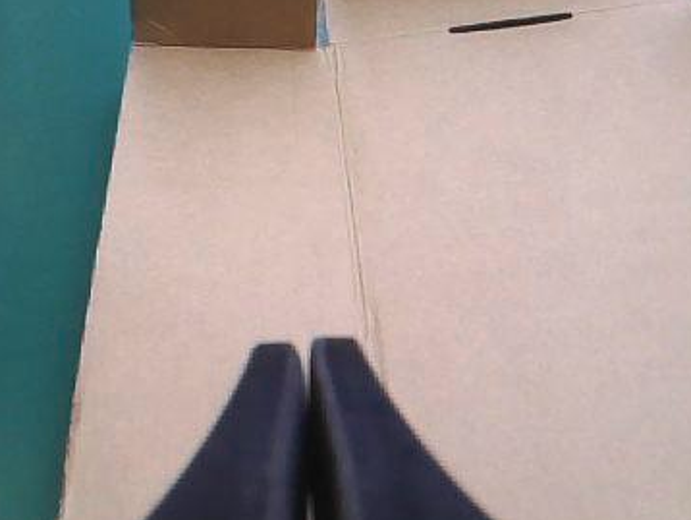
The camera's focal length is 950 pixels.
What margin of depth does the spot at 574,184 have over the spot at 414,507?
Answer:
Just about 29.7 centimetres.
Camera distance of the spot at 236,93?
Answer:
It's roughly 43.8 centimetres from the lens.
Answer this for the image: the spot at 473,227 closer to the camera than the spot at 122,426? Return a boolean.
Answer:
false
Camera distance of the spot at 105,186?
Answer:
Somewhere near 40.2 centimetres.
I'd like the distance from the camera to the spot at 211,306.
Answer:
Looks like 35.1 centimetres.
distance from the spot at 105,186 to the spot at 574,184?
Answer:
About 19.3 centimetres, straight-line.
